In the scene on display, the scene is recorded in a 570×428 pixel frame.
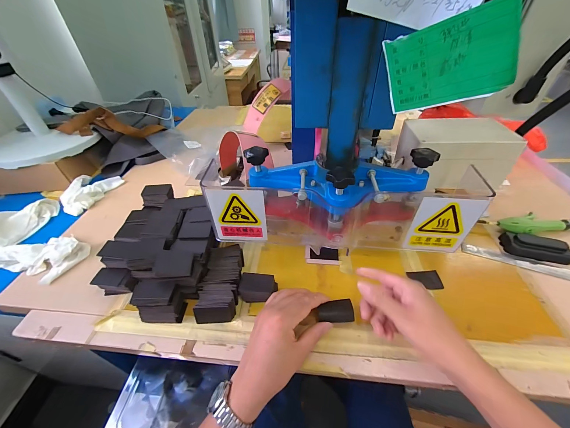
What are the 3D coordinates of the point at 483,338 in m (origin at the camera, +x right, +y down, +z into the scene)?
(0.301, 0.189, 0.368)

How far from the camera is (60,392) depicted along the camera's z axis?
97.3cm

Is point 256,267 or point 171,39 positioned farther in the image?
point 171,39

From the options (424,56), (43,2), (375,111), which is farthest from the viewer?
(43,2)

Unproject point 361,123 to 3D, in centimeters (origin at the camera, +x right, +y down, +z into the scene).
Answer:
(9.4, -11.1, 29.7)

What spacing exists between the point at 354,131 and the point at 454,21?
13.2 centimetres

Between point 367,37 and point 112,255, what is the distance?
1.704ft

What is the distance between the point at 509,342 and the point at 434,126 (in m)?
0.37

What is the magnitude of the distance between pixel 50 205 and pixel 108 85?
0.91 meters

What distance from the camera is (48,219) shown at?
59.2cm

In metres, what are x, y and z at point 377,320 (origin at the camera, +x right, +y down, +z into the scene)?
(0.132, 0.153, 0.348)

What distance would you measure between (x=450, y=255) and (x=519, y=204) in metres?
0.27

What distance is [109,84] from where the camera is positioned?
1216 mm

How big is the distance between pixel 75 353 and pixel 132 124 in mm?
981

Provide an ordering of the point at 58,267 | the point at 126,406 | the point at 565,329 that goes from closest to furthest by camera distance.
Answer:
the point at 565,329, the point at 58,267, the point at 126,406

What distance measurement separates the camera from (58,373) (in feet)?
3.19

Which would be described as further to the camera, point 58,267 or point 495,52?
point 58,267

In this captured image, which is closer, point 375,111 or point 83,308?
point 375,111

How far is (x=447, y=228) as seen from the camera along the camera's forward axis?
34.0 centimetres

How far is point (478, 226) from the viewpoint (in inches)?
20.60

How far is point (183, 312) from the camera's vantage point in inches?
15.95

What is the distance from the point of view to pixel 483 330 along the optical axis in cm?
37.5

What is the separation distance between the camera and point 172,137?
2.797ft
